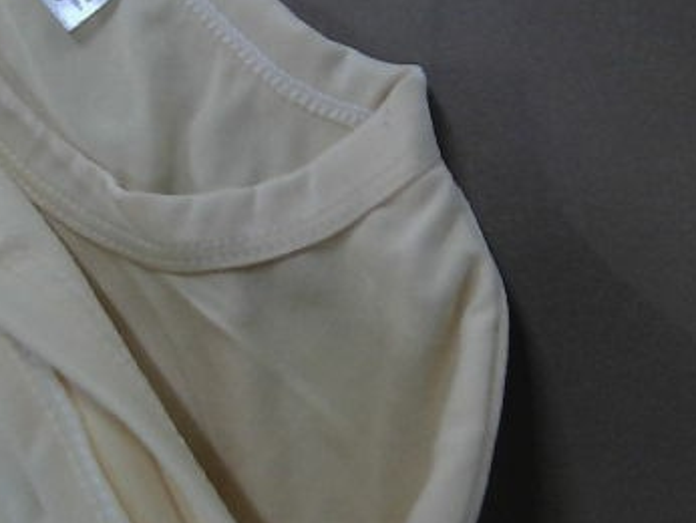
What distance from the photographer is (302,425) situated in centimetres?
20.4

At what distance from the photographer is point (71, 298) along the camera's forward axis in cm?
20.6

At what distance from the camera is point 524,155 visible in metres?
0.196

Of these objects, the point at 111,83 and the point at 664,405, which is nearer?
the point at 664,405

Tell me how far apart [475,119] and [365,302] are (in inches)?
1.78

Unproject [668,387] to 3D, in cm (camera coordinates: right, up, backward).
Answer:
(6.2, -2.4, -18.8)

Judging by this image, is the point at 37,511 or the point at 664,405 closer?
the point at 664,405

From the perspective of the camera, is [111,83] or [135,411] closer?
[135,411]

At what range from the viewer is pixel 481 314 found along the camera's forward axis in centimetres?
19.4

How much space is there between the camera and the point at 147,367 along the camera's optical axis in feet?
0.702

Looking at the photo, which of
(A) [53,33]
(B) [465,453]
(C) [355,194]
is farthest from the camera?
(A) [53,33]

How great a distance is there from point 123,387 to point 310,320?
43mm

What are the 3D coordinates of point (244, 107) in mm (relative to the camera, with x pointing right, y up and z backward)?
(-24, 35, -211)

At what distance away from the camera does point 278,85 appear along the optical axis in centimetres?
20.9

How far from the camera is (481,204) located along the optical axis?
7.80 inches

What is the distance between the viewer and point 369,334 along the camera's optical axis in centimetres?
20.1

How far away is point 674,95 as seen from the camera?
189 millimetres

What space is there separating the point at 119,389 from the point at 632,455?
0.344 ft

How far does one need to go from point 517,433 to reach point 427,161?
59 millimetres

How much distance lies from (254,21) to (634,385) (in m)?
0.113

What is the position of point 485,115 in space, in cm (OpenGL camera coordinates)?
(2.9, 3.1, -19.8)

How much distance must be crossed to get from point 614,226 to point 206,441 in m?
0.099

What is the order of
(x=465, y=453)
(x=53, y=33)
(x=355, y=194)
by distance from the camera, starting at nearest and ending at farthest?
(x=465, y=453)
(x=355, y=194)
(x=53, y=33)
